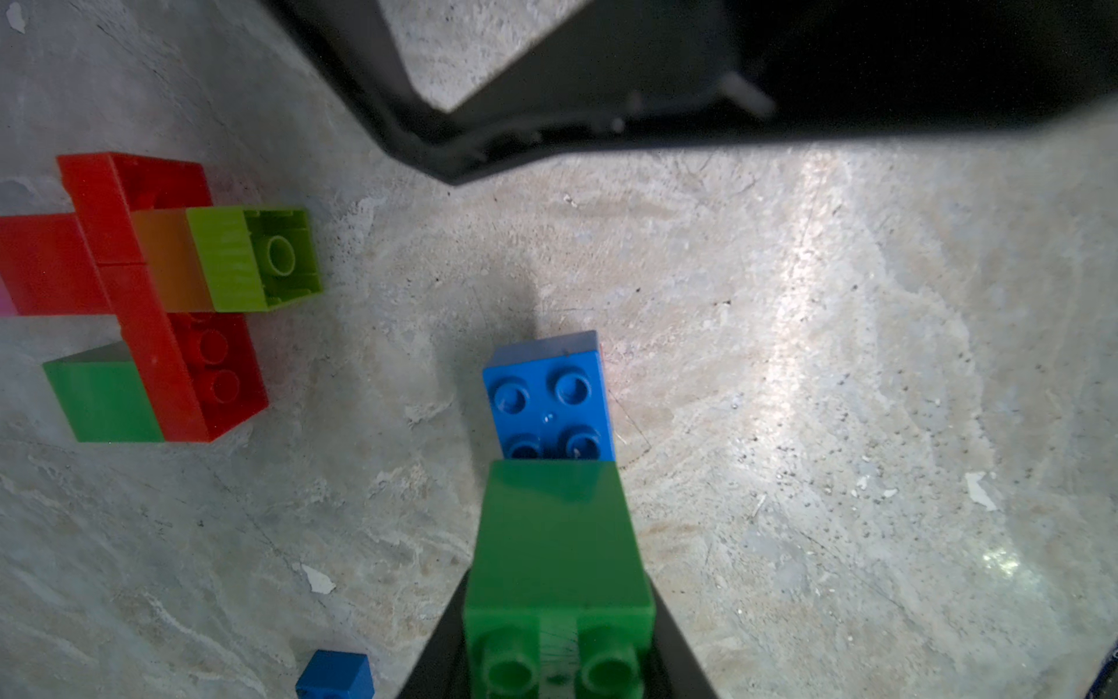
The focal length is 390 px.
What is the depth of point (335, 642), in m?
0.234
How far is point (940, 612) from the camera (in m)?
0.190
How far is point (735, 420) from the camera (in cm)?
16.6
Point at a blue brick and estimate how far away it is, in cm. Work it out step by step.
Position in the image: (548, 406)
Opposite edges: (493, 414), (605, 396)
Span in the image = sqrt((605 - 493)^2 + (414 - 396)^2) = 113 px
Physical span: about 3.1 cm
Depth = focal length * physical span / span in the image = 390 * 3.1 / 113 = 10.7 cm
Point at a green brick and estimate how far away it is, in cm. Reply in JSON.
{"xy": [557, 546], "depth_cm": 7.3}
